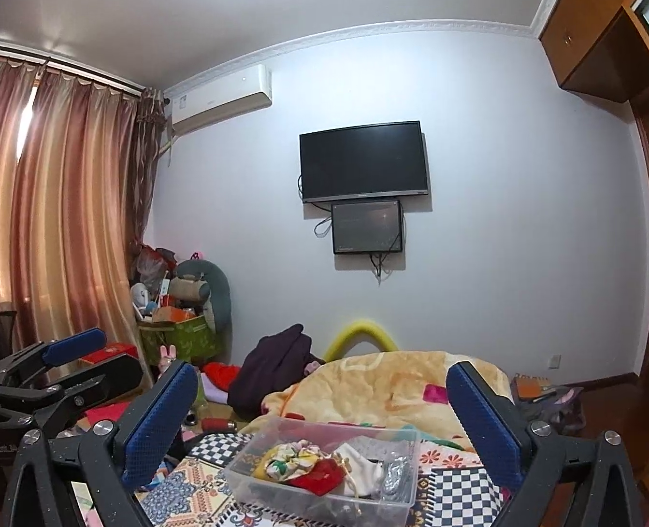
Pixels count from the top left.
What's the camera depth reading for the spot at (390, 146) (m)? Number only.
1.58

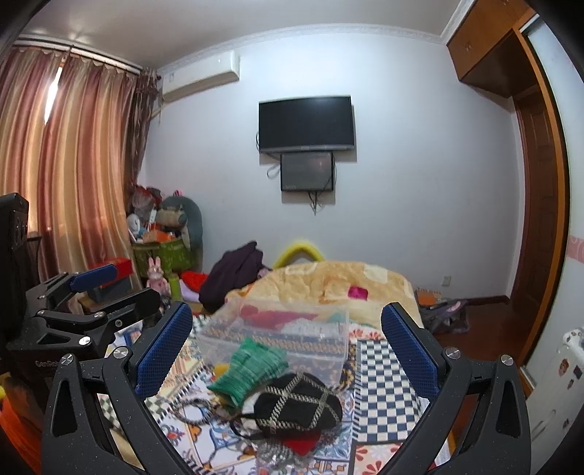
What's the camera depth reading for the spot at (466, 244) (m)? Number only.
1.45

